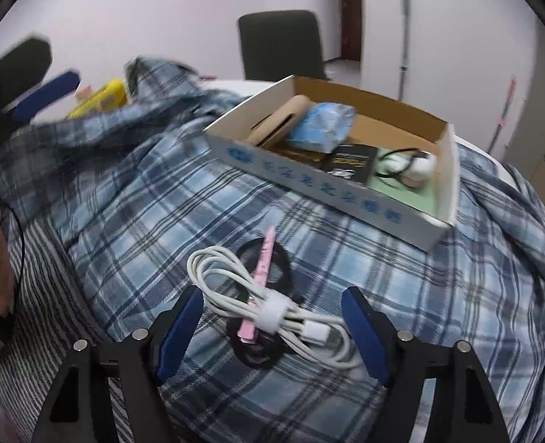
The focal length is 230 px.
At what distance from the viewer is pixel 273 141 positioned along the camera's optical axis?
0.647ft

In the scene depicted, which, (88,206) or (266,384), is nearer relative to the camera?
(266,384)

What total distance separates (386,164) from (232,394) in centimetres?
22.1

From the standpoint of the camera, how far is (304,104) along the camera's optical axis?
0.191 meters

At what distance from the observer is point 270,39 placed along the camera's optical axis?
2.410ft

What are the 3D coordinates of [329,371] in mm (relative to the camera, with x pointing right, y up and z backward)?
(34, -88, -109)

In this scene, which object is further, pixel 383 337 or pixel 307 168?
pixel 307 168

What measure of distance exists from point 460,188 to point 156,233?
0.325 metres

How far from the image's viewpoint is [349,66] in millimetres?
2796

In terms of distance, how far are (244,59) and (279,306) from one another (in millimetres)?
1125

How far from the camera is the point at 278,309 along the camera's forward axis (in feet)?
0.374

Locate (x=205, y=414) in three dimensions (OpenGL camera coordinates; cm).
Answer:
(-4.0, -11.5, -9.4)

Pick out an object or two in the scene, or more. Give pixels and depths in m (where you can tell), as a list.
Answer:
- coiled white cable [234, 278]
- blue packet [323, 126]: 0.192 m
- pink strip [264, 263]: 0.149 m
- blue plaid shirt [160, 204]: 0.211 m
- cardboard box [326, 193]: 0.179 m
- black ring [282, 263]

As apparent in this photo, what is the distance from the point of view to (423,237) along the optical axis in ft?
0.474

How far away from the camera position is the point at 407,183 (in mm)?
176

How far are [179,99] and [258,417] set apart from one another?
344 mm

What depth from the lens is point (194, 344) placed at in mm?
125

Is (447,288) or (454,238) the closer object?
(447,288)
